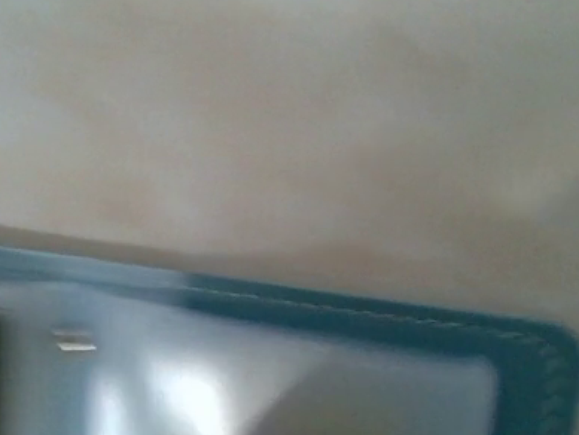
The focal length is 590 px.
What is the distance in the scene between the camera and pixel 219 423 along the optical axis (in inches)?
3.69

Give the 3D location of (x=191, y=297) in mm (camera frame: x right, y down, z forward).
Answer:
(-16, 13, 95)

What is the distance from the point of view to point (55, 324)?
99mm

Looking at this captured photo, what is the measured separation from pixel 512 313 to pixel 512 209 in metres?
0.01

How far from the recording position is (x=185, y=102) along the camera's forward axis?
0.311ft

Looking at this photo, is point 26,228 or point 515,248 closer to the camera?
point 515,248

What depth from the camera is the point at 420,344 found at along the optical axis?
87mm

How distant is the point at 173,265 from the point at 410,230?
1.51 inches

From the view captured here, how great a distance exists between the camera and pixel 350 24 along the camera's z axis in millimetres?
88

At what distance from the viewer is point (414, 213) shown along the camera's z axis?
0.09 meters

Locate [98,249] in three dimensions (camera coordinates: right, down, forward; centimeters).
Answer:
(-3.4, 0.6, 10.0)

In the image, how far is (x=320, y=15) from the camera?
0.09m

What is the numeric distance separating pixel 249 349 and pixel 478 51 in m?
0.05

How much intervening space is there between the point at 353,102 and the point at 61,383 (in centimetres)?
6.8

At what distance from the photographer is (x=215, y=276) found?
9.5 cm

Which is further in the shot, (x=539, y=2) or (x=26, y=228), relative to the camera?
(x=26, y=228)
